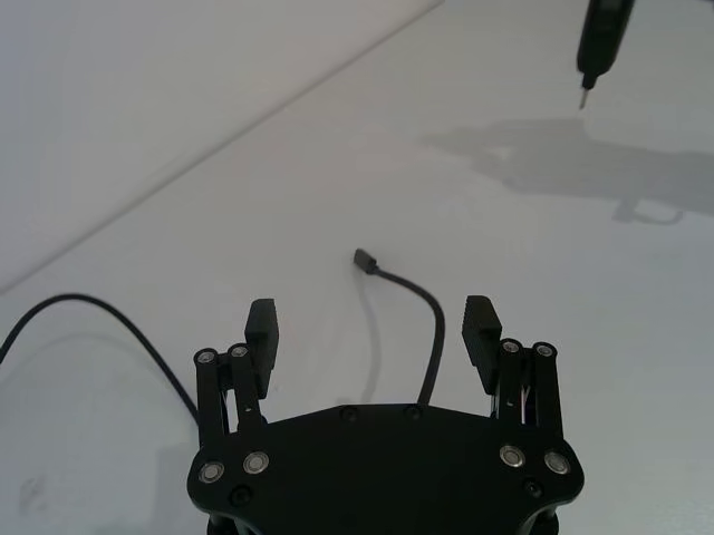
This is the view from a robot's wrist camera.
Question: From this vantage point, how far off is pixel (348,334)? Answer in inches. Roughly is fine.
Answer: 14 inches

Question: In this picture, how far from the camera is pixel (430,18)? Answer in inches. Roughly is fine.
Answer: 28 inches

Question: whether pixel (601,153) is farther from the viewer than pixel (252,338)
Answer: yes

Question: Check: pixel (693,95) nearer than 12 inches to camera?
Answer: no

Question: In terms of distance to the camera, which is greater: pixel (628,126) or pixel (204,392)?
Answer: pixel (628,126)

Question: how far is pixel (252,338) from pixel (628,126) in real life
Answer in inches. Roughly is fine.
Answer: 20 inches

